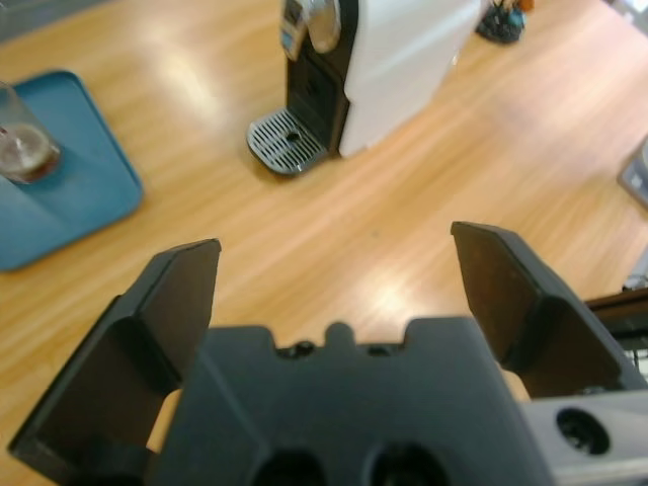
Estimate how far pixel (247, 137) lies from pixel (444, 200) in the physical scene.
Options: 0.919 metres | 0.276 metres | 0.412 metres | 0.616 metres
0.276 metres
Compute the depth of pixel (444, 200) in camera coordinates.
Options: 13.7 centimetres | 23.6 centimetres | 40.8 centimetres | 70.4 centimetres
40.8 centimetres
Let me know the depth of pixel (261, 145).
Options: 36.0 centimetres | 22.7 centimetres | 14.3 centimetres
36.0 centimetres
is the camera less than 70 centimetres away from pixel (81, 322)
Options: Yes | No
Yes
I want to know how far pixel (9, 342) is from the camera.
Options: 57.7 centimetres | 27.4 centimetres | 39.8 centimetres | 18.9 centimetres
27.4 centimetres
